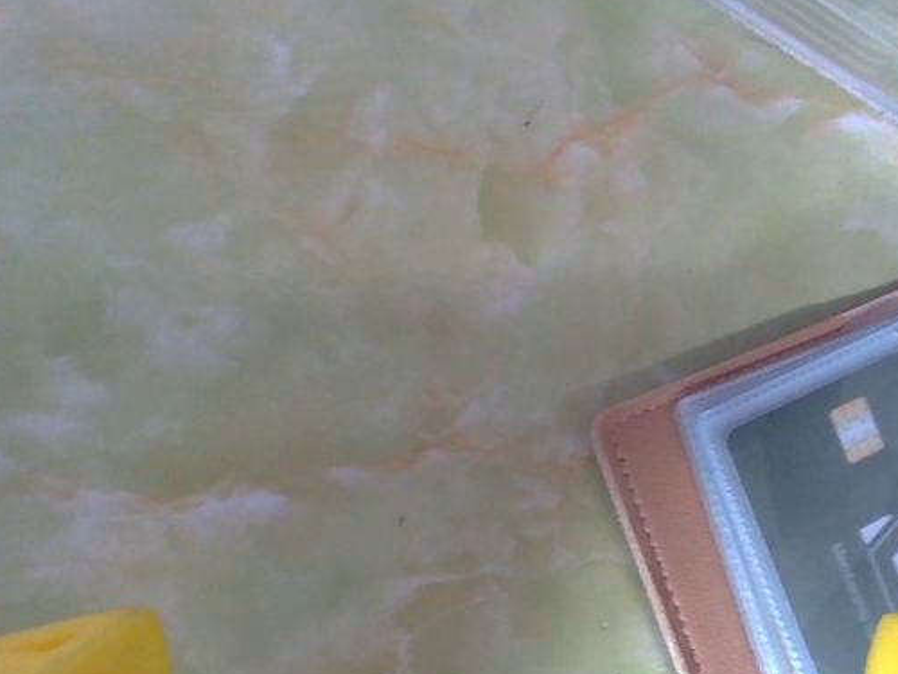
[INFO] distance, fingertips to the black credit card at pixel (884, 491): 8 centimetres
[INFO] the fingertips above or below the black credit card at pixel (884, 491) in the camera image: below
